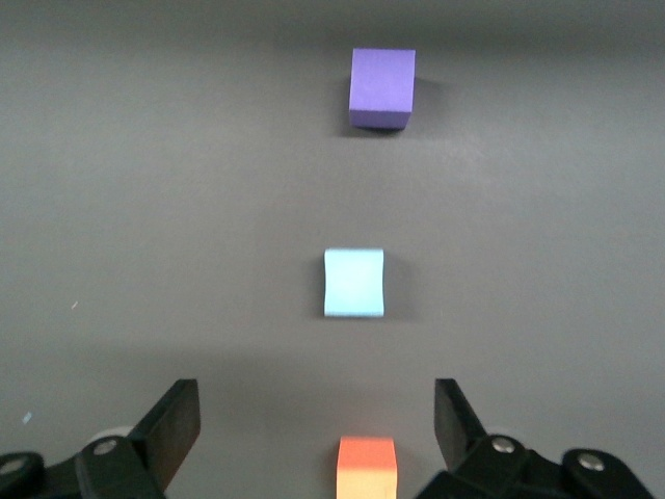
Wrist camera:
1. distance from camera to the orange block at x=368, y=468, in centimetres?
40.9 centimetres
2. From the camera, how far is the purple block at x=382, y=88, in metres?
0.397 metres
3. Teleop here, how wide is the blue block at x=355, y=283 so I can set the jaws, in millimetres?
63 millimetres
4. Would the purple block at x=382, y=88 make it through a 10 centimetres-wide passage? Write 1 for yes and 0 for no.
1
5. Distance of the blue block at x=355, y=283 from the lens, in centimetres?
42.9 centimetres
